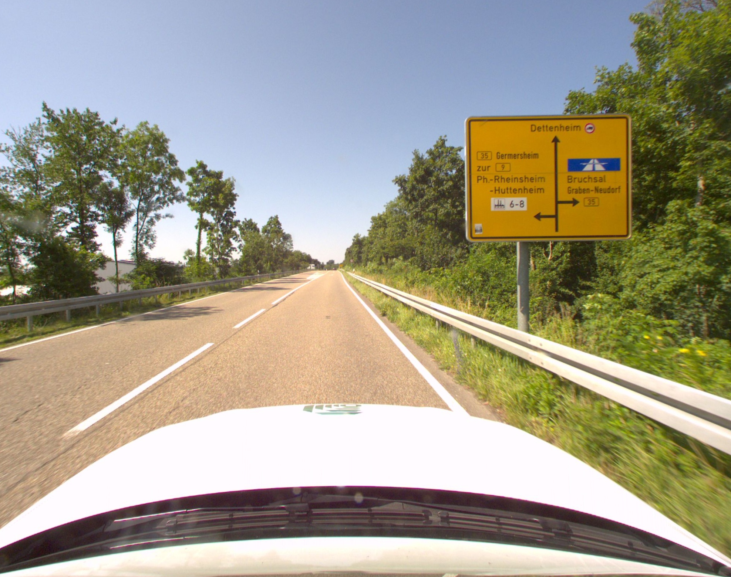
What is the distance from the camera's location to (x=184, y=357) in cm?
591

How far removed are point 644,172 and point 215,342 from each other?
59.4 feet

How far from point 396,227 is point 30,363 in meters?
48.8

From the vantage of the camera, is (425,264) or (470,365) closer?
(470,365)

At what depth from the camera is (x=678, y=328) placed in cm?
651

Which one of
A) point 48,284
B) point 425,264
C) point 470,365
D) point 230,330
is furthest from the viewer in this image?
point 425,264

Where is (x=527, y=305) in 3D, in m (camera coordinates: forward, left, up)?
(11.05, -4.62, -0.45)

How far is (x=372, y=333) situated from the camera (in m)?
8.43

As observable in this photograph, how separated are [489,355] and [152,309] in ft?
41.3

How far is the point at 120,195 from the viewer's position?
26210mm

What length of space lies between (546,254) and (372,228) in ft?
166

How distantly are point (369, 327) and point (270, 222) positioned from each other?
72421mm

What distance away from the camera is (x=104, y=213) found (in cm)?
2608

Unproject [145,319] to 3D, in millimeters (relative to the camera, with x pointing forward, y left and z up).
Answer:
(10494, 6851, -973)

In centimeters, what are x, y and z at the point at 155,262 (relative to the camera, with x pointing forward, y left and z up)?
(2260, 1414, 172)

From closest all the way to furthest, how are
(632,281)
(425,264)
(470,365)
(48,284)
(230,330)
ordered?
(470,365) < (230,330) < (632,281) < (48,284) < (425,264)

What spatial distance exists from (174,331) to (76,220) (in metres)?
21.0

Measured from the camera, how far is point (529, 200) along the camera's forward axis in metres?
6.21

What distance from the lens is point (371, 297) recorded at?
16120 millimetres

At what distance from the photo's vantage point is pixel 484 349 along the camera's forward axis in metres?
5.39

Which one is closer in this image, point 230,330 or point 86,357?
point 86,357

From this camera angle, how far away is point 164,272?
901 inches

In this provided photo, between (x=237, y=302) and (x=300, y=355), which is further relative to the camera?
(x=237, y=302)
